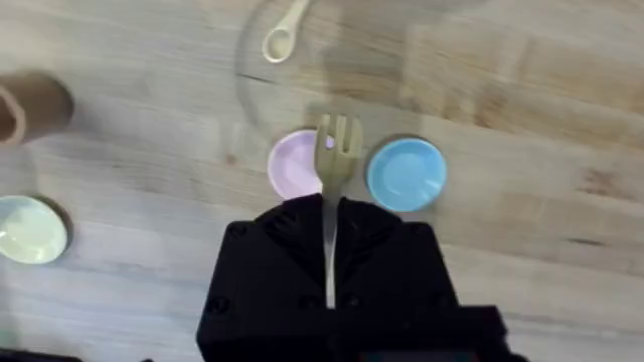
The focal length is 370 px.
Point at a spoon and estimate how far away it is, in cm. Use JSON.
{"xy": [278, 45], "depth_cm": 32.9}
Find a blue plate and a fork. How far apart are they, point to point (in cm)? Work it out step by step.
Blue plate: at (408, 167), depth ≈ 37.2 cm
Fork: at (338, 154), depth ≈ 19.5 cm
Difference across the image ≈ 7.6 cm
Depth difference = 37.2 − 19.5 = 17.7 cm
Distance = √(difference across the image² + depth difference²) = √(7.6² + 17.7²) = 19.3 cm
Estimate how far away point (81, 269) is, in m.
0.410
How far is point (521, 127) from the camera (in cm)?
36.7
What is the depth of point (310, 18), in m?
0.324
